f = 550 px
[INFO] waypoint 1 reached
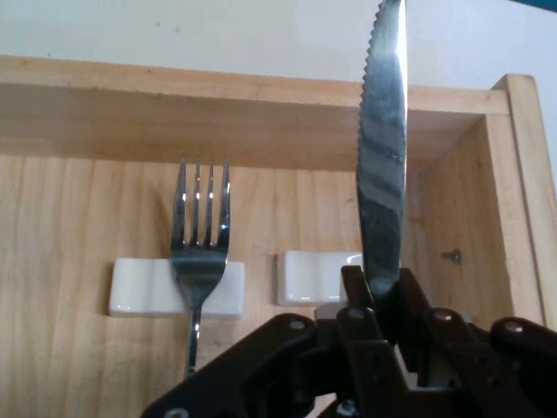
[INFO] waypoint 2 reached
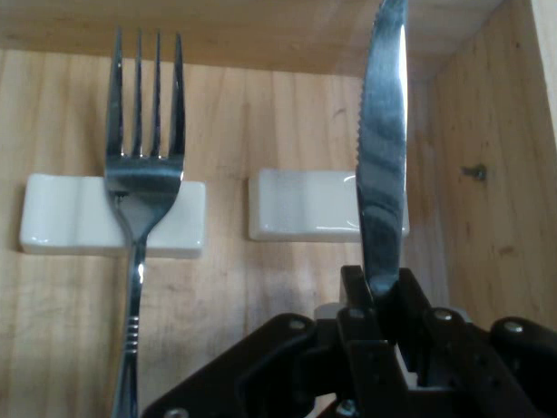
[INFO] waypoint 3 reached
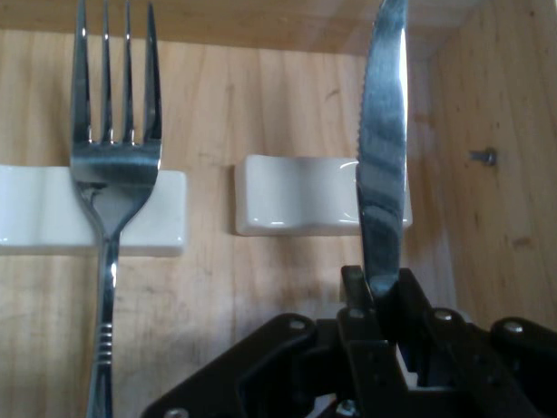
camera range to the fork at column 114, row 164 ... 20.8 cm.
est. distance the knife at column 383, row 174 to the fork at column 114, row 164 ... 10.4 cm.
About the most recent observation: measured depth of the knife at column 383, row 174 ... 16.3 cm.
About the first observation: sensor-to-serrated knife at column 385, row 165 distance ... 16.2 cm.
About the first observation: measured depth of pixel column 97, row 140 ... 33.4 cm.
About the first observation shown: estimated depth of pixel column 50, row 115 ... 30.5 cm.
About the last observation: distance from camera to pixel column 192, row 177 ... 24.5 cm.
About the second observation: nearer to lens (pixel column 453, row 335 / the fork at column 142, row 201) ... Pixel column 453, row 335.
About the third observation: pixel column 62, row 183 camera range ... 21.4 cm.
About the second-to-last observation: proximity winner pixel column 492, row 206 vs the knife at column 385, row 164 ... The knife at column 385, row 164.
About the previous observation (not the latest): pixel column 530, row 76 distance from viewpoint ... 22.7 cm.
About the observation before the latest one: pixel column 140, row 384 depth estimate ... 23.8 cm.
